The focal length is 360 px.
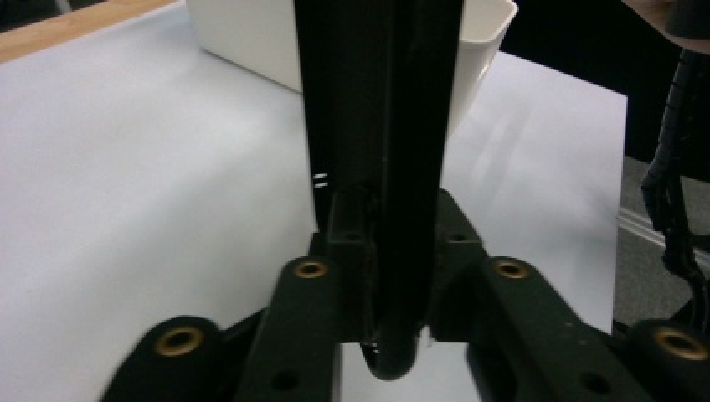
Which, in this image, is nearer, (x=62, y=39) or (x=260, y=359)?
(x=260, y=359)

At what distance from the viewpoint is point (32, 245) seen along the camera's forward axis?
0.20 m

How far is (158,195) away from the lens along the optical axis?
0.766ft

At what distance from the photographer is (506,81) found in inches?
15.51

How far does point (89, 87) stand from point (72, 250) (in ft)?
0.55

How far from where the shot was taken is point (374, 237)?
0.269ft

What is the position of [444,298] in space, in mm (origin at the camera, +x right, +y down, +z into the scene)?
(19, 20, 74)

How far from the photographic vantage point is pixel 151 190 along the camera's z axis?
0.773ft

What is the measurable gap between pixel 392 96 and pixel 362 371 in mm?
155

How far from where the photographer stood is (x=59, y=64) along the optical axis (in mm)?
314

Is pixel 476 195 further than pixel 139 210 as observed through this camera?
Yes

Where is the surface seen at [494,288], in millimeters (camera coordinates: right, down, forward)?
(25, 16, 64)

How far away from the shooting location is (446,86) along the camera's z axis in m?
0.06

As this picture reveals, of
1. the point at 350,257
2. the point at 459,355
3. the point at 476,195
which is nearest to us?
the point at 350,257

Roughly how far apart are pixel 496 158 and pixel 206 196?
0.23 meters

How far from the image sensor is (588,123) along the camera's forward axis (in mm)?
361

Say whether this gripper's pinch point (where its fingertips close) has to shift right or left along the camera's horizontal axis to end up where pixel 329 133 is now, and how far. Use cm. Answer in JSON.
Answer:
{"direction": "left", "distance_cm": 1.8}

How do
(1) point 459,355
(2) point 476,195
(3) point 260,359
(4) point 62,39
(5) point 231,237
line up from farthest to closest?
(4) point 62,39 → (2) point 476,195 → (5) point 231,237 → (1) point 459,355 → (3) point 260,359

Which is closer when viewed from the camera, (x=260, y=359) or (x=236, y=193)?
(x=260, y=359)

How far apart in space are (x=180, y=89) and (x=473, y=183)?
257 mm

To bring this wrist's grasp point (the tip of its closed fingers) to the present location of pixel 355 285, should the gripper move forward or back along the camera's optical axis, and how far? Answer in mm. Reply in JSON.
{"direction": "back", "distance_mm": 36}

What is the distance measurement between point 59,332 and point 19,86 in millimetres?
231

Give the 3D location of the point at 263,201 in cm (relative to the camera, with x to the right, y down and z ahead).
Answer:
(-5.9, 0.1, 24.1)

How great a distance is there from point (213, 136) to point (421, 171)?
0.24 meters

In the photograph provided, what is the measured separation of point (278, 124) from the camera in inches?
11.62

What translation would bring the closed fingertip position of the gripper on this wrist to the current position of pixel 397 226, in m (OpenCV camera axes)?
(-0.002, -0.001, -0.040)

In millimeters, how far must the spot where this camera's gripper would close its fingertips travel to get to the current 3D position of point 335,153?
28
